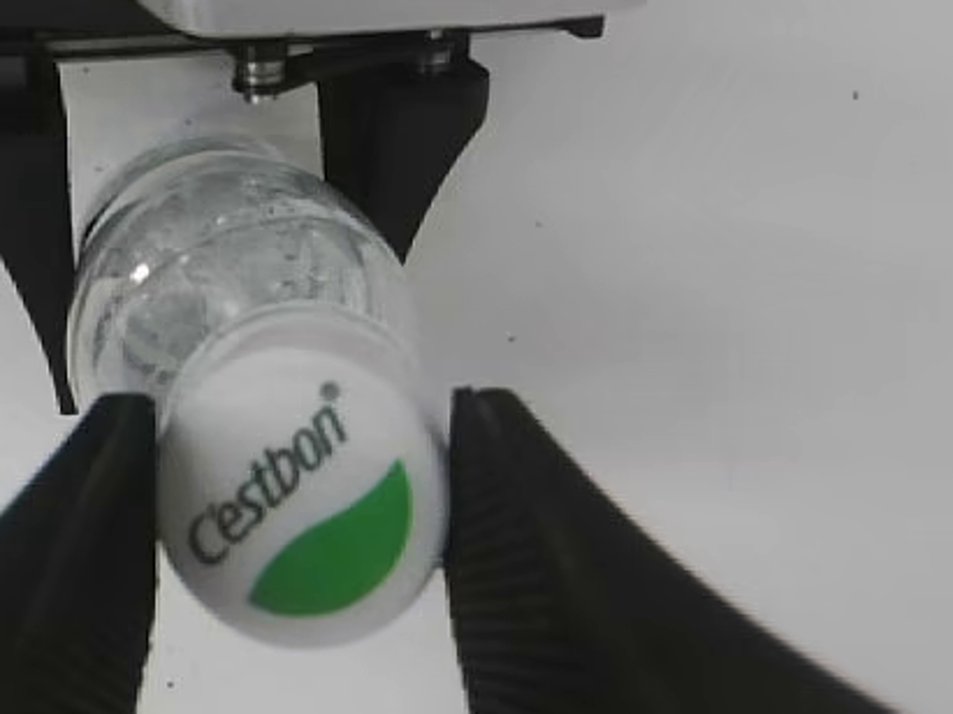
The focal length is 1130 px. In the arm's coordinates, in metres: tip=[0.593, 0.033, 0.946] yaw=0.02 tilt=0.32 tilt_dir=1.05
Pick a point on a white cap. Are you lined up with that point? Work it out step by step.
White cap: pixel (307, 525)
Spot straight below the gripper: (307, 481)
Gap right in the picture ≈ -0.002 m
Gap up in the picture ≈ -0.002 m
Picture right, in the arm's axes = (cos(yaw), sin(yaw)) = (cos(0.02), sin(0.02)) = (1.000, 0.020)
Picture up, in the arm's axes = (-sin(yaw), cos(yaw)) = (-0.020, 1.000)
Move = gap right × picture right + gap up × picture up = -0.002 × (1.000, 0.020) + (-0.002) × (-0.020, 1.000) = (-0.002, -0.002) m
Goal = tip + move = (0.593, 0.033) + (-0.002, -0.002) = (0.591, 0.031) m
Length of the move = √((-0.002)² + (-0.002)²) = 0.003 m
Lined up (within 0.02 m)? 0.003 < 0.02, so yes
